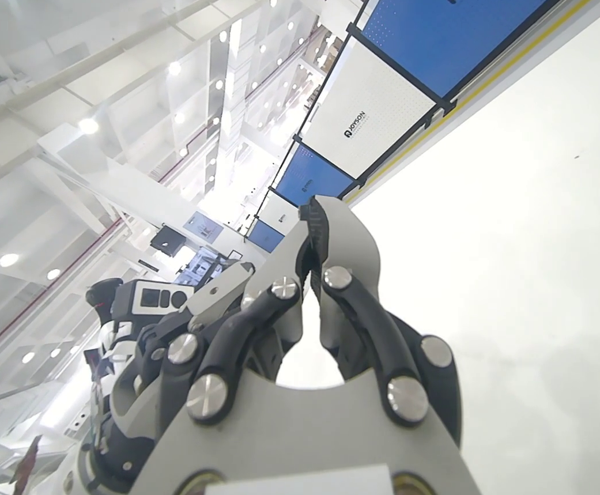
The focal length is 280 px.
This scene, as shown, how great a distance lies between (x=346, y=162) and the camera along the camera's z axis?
2965 millimetres

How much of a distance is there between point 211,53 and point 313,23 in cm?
369.3

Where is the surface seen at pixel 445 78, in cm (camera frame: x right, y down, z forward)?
(117.6, -135.7, 185.7)

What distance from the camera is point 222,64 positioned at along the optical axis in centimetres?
692.3

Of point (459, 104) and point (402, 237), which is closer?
point (402, 237)

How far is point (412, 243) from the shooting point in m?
0.361

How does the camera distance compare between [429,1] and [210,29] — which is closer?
[429,1]

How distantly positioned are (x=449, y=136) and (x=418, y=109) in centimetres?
216.3

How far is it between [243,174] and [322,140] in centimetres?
515.8

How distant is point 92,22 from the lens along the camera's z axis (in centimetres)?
467.1

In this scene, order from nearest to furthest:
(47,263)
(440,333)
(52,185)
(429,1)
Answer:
(440,333) → (429,1) → (52,185) → (47,263)

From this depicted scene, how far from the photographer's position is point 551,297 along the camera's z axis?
0.560 ft

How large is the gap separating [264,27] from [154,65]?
3857mm

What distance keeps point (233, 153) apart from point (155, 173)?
2.194 m

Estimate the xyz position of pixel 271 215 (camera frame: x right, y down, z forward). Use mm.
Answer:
(-437, -590, 4527)

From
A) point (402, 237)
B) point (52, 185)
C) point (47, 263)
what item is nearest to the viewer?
point (402, 237)

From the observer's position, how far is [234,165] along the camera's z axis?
7788 mm

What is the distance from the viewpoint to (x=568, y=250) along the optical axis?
17.4 cm

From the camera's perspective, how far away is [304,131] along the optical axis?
2861mm

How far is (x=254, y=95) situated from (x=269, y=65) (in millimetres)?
1198

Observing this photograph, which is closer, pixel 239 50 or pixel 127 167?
pixel 127 167

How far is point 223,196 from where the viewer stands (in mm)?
7418

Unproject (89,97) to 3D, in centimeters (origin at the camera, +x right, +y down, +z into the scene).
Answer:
(-375.5, -272.7, 461.3)
